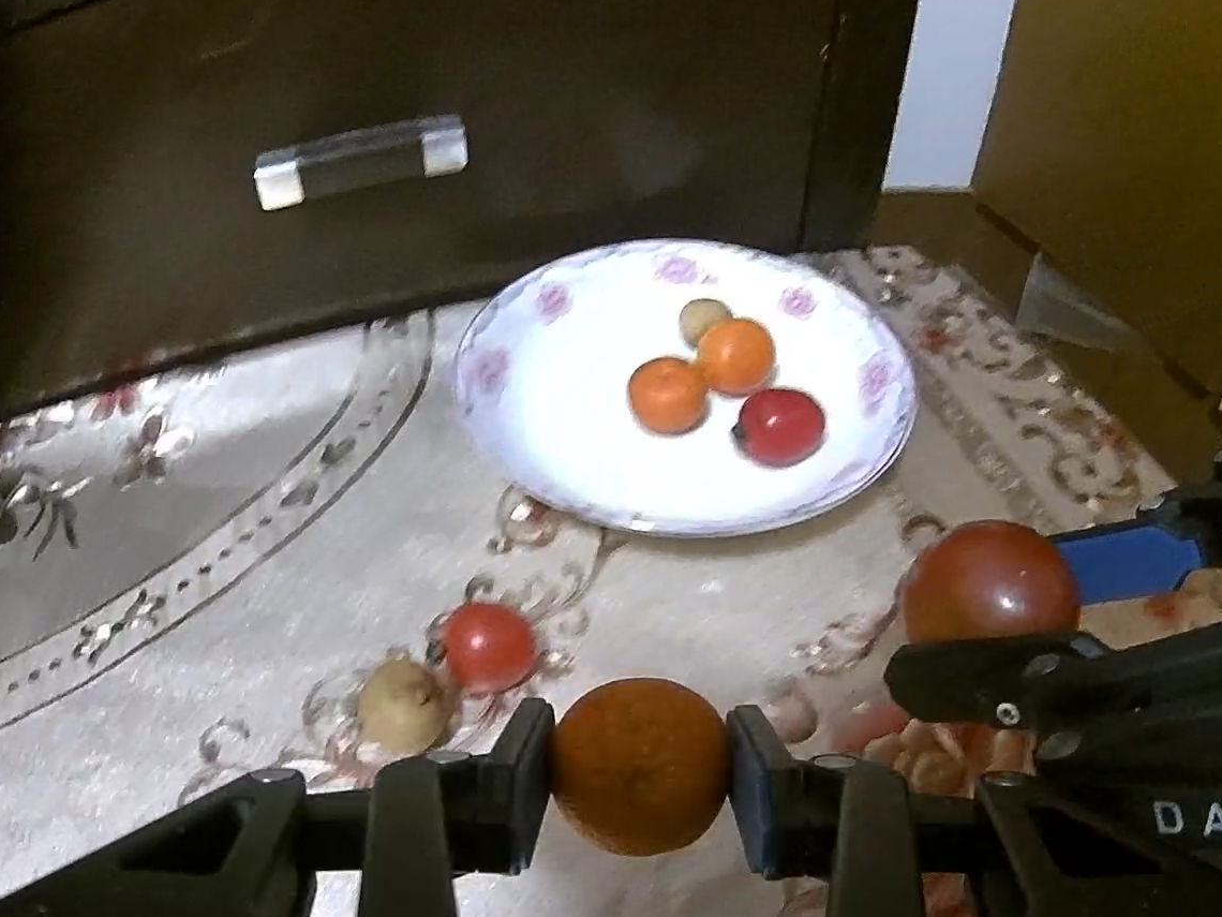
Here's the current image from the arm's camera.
[request] Which 3D move takes the red tomato near (486,640) to the white floral plate near (546,359), stated as camera left/right, up/down and forward/back distances? I need it in centimeters.
[reply] 0.6 cm to the right, 10.6 cm up, 9.9 cm forward
[request] Image-space vertical direction needed to move the white floral plate near (546,359) onto the orange near (641,747): up or down?
[reply] down
[request] If someone dragged the white floral plate near (546,359) to the orange near (641,747), would that drag bring the object closer to the camera or farther from it?
[reply] closer
[request] Is the red tomato near (486,640) narrow enough to fit in a gripper that opens to 1.1 cm?
[reply] no
